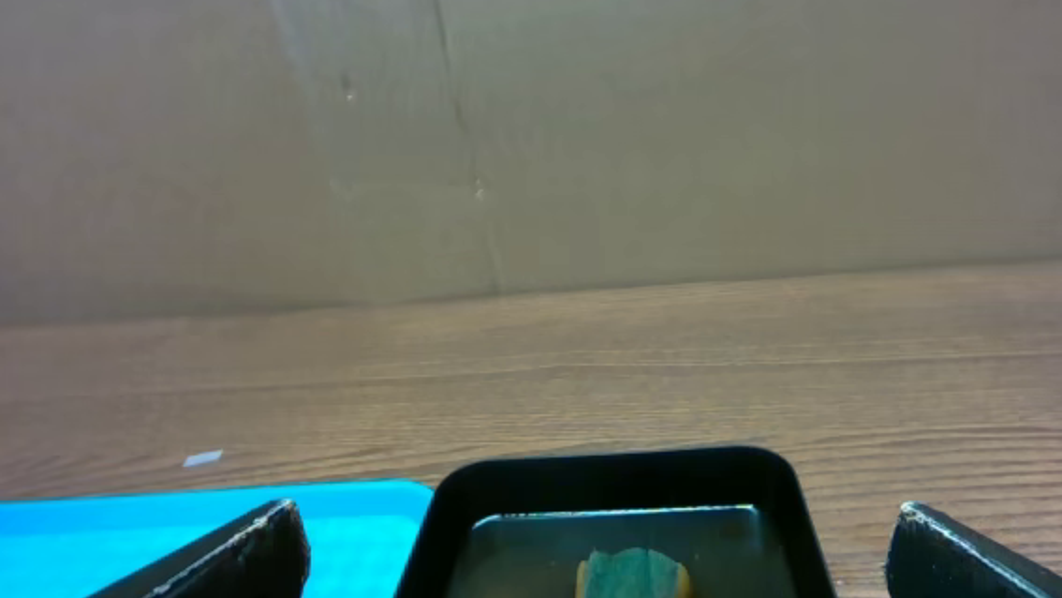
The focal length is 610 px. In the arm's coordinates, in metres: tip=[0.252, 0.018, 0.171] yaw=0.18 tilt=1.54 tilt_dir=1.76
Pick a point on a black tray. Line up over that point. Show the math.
Black tray: at (701, 503)
Going straight down, the gripper lands: below the picture
Offset right in the picture ~ 0.039 m
Offset up in the picture ~ 0.187 m
Picture right, in the arm's axes = (cos(yaw), sin(yaw)) = (cos(0.18), sin(0.18)) = (0.984, 0.179)
Picture up, in the arm's axes = (-sin(yaw), cos(yaw)) = (-0.179, 0.984)
Move = offset right * picture right + offset up * picture up = 0.039 * (0.984, 0.179) + 0.187 * (-0.179, 0.984) = (0.005, 0.191) m
Target = tip + move = (0.252, 0.018) + (0.005, 0.191) = (0.257, 0.209) m
Length of the move = sqrt(0.005**2 + 0.191**2) = 0.191 m
Lined up to begin with (within 0.02 m)? 0.191 >= 0.02, so no
